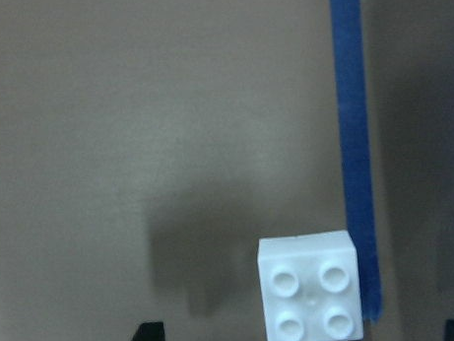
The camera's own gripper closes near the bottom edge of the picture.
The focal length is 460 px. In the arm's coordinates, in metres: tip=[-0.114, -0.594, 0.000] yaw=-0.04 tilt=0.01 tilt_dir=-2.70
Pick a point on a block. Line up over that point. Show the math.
Block: at (310, 289)
Where the gripper would land: (306, 326)
Error right in the image ≈ 0.001 m
Error up in the image ≈ 0.017 m
Image right, in the arm's axes = (cos(yaw), sin(yaw)) = (cos(-0.04), sin(-0.04)) = (0.999, -0.040)
Image up, in the arm's axes = (-sin(yaw), cos(yaw)) = (0.040, 0.999)
Move = error right × image right + error up × image up = 0.001 × (0.999, -0.040) + 0.017 × (0.040, 0.999) = (0.002, 0.017) m
Target = tip + move = (-0.114, -0.594) + (0.002, 0.017) = (-0.112, -0.577) m
Distance to move = √(0.002² + 0.017²) = 0.017 m
Already lined up (within 0.02 m)? 0.017 < 0.02, so yes
